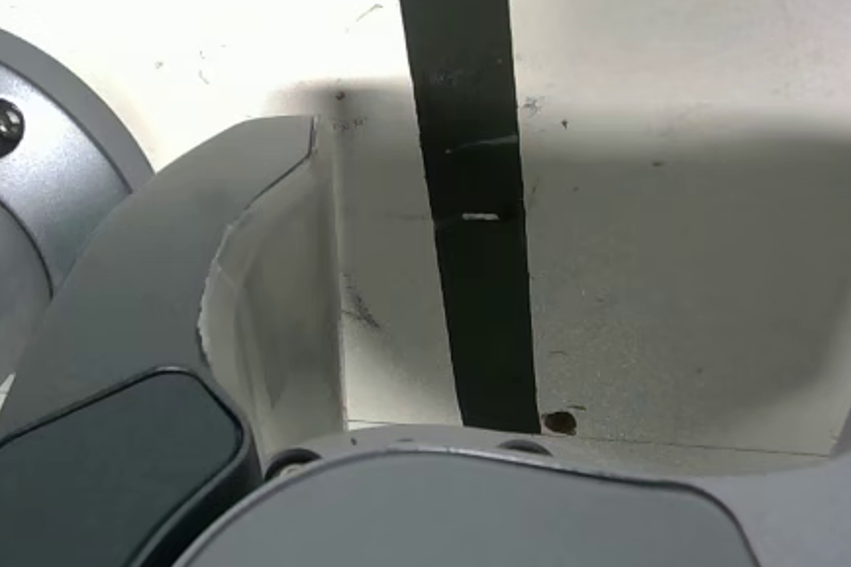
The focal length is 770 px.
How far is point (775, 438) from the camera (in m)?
0.180
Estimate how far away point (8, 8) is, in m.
0.167
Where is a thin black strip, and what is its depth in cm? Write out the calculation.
Pixel: (469, 116)
Edges: (419, 123), (516, 115)
Size in the image = √((516 − 419)² + (123 − 115)²) = 97 px
Physical size ≈ 1.9 cm
Depth = focal length × physical size / size in the image = 770 × 1.9 / 97 = 15.1 cm
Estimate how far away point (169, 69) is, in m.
0.165
